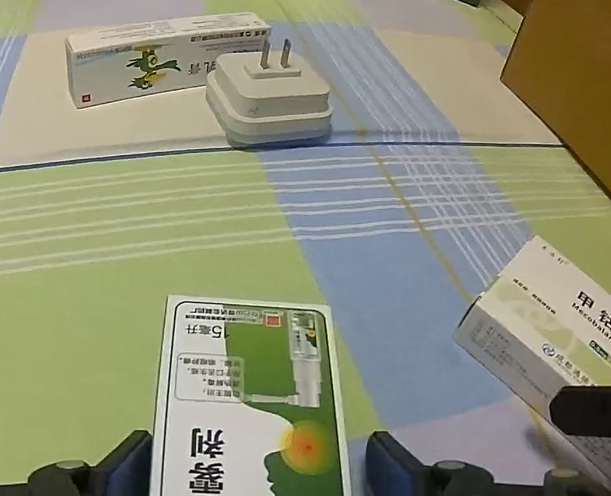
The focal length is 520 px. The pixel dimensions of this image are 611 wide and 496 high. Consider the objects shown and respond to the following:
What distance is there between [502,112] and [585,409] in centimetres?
29.2

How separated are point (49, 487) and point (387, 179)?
245 millimetres

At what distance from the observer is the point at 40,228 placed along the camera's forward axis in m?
0.22

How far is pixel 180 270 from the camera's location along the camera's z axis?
0.22 metres

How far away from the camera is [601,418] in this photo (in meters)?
0.15

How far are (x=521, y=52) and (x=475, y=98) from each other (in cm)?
6.9

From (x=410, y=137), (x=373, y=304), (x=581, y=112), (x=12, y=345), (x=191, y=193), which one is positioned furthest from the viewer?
(x=581, y=112)

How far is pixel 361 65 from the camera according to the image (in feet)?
1.27

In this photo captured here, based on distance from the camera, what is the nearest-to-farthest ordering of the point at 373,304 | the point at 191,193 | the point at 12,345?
the point at 12,345 → the point at 373,304 → the point at 191,193

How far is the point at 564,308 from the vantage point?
21.1cm

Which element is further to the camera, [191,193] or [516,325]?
[191,193]

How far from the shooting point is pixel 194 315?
15.7 cm

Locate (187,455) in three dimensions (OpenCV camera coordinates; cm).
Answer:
(-3.0, 5.3, 12.4)

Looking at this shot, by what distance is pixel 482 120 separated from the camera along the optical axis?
37.2 cm

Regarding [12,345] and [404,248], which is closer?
[12,345]

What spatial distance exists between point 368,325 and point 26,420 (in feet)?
0.46

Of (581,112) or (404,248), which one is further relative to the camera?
(581,112)

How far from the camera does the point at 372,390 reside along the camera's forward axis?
0.638 ft

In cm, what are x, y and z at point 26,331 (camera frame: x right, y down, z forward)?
(-10.7, 3.0, 18.0)

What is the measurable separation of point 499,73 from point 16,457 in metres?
0.47

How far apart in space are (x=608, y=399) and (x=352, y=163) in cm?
19.0

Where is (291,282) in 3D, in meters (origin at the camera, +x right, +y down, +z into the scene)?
(-0.006, 0.015, 0.225)

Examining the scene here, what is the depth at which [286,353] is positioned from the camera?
0.15m
